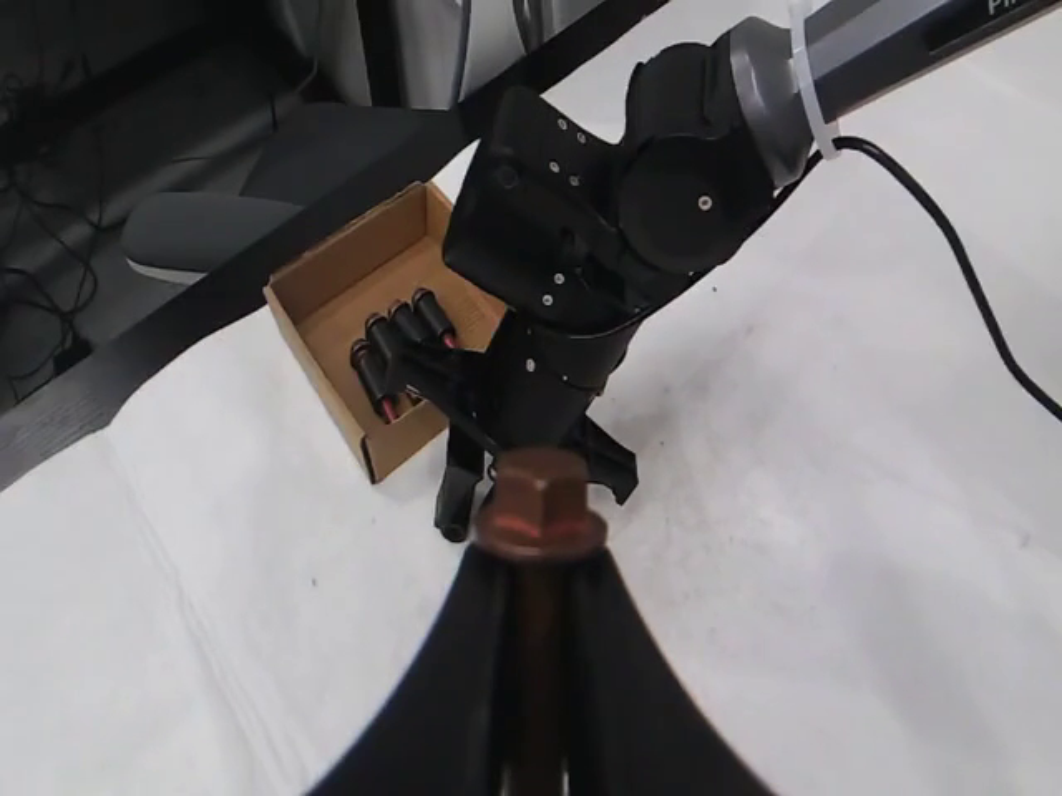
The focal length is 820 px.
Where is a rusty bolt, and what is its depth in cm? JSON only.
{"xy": [540, 518], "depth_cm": 9.9}
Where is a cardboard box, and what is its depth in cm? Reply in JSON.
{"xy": [385, 256], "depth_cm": 57.9}
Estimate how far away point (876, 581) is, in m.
0.423
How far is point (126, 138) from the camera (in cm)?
174.3
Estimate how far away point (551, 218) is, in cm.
29.7
